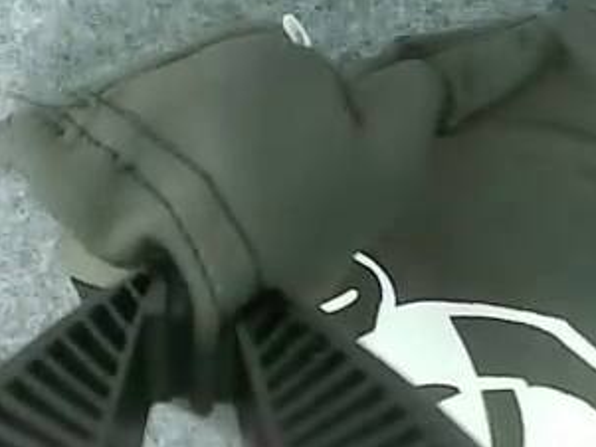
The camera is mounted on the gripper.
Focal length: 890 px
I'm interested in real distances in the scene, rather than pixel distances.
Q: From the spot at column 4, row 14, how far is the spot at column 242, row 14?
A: about 6.9 cm
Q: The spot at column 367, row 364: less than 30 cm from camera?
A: yes
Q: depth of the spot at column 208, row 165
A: about 13.2 cm
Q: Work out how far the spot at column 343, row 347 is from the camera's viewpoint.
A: about 11.2 cm
